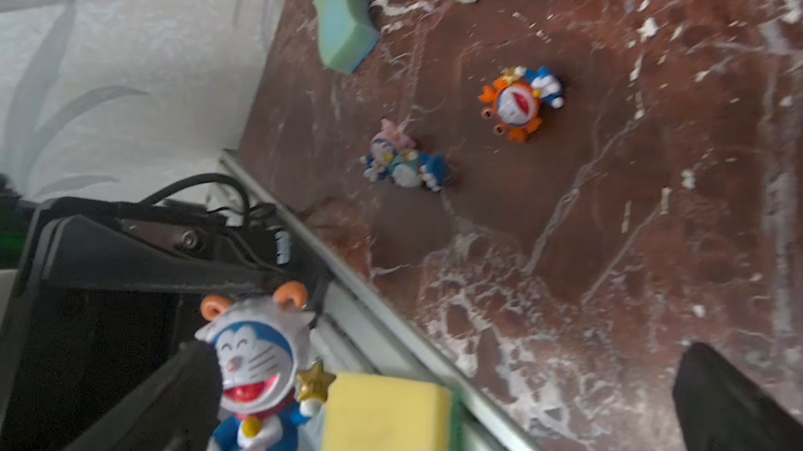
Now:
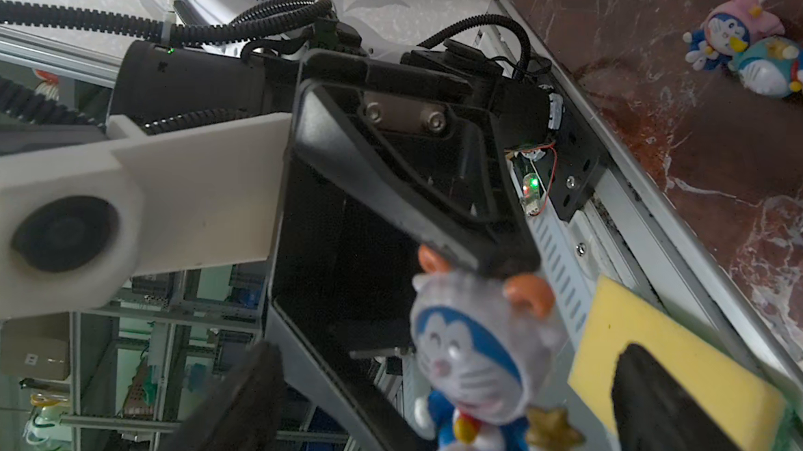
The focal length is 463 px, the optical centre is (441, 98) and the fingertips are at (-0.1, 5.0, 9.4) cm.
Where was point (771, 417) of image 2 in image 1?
[444, 406]
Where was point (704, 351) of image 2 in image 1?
[404, 384]
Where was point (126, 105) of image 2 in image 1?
out of view
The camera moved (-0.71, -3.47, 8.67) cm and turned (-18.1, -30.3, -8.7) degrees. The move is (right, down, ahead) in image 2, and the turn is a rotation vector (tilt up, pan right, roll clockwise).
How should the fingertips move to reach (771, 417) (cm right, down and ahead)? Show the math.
Same point in image 1: (444, 406)
Lens distortion: small
Without the rotation = (444, 406) rotated by (18.1, 30.3, 8.7) degrees = (657, 264)
Parallax in y = 264 - 417 = -153 px
Pixels from centre = 264 - 98 = 166 px
Depth = (focal length * move down - pixels from centre * move ahead) / parallax = (463 * (-3.47) - 166 * 8.67) / (-153) = (-1606.61 - 1439.22) / (-153) = -3045.83 / (-153) = 19.9 cm
Right of the camera ≈ 14.3 cm
Down from the camera ≈ 12.9 cm
From the fingertips = (right, down, depth) - fingertips = (14.3, 12.9, 19.9) - (-0.1, 5.0, 9.4) = (14.4, 7.9, 10.5) cm
If I closed now, would that point be between the fingertips? no
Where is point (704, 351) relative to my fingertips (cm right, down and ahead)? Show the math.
Same point in image 1: (404, 384)
Lens distortion: small
Without the rotation = (404, 384) rotated by (18.1, 30.3, 8.7) degrees = (621, 232)
Parallax in y = 232 - 351 = -119 px
Pixels from centre = 232 - 98 = 134 px
Depth = (focal length * move down - pixels from centre * move ahead) / parallax = (463 * (-3.47) - 134 * 8.67) / (-119) = (-1606.61 - 1161.78) / (-119) = -2768.39 / (-119) = 23.3 cm
Right of the camera ≈ 13.3 cm
Down from the camera ≈ 12.0 cm
From the fingertips = (right, down, depth) - fingertips = (13.3, 12.0, 23.3) - (-0.1, 5.0, 9.4) = (13.4, 7.0, 13.9) cm
If I closed now, would that point be between the fingertips? no
